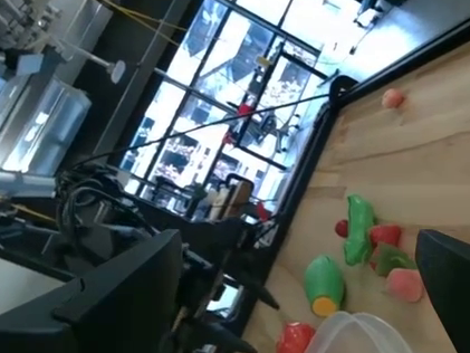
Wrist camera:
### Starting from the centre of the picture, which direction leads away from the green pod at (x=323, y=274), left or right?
Left

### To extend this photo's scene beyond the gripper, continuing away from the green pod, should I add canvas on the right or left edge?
Left

